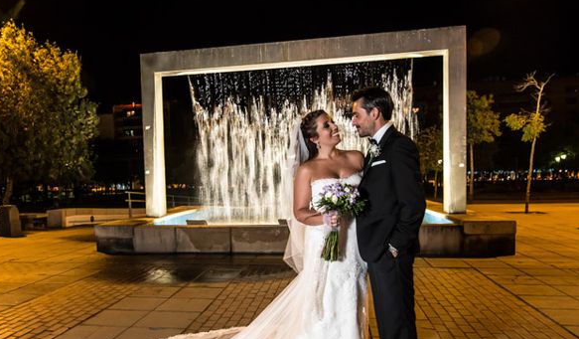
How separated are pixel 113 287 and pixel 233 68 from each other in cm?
692

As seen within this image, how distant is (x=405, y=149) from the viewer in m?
3.46

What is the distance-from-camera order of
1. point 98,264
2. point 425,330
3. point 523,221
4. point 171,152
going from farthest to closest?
point 171,152, point 523,221, point 98,264, point 425,330

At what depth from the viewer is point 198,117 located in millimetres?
18715

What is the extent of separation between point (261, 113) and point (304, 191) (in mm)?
17218

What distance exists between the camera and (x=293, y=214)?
413 centimetres

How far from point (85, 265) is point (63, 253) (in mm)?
2106

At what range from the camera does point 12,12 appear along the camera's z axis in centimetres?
2062

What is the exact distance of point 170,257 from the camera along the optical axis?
33.5 ft

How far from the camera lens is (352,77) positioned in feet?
55.7

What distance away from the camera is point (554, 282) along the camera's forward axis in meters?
7.94

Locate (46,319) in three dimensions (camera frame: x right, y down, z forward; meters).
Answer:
(-3.20, 1.98, 5.81)

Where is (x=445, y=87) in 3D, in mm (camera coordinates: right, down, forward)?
(3807, -2022, 12193)

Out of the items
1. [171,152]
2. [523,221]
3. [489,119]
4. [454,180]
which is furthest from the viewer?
[171,152]

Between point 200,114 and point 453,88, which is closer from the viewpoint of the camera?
point 453,88

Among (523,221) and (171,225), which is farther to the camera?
(523,221)

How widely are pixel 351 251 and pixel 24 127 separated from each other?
16567 millimetres

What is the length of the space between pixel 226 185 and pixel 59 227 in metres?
6.91

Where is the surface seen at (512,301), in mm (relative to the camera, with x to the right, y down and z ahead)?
(3013, 1806, 6823)

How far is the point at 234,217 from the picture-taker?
16.3 meters

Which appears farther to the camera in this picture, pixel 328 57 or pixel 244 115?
pixel 244 115

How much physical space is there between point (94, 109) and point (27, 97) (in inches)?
147

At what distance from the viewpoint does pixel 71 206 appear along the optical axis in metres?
34.0
